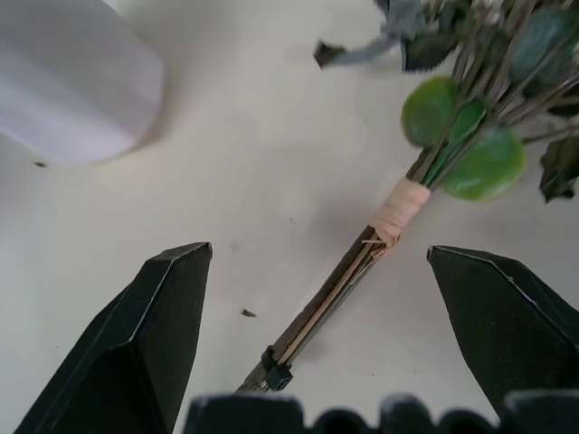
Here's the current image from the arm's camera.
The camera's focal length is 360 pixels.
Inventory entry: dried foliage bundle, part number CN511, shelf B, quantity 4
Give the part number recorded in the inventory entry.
The part number is CN511.

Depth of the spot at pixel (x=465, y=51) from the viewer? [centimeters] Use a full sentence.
The estimated depth of the spot at pixel (x=465, y=51) from the camera is 12.1cm.

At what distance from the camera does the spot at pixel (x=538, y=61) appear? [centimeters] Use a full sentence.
The estimated depth of the spot at pixel (x=538, y=61) from the camera is 10.9cm.

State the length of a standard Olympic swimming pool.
50 metres

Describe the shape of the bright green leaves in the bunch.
Rounded, roughly oval

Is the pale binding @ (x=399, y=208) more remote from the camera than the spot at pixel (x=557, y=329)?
Yes.

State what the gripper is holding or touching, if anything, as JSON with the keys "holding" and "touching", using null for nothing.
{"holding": null, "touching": null}

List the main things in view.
Bundle of stems with leaves, white rounded object, black gripper jaws, pale surface

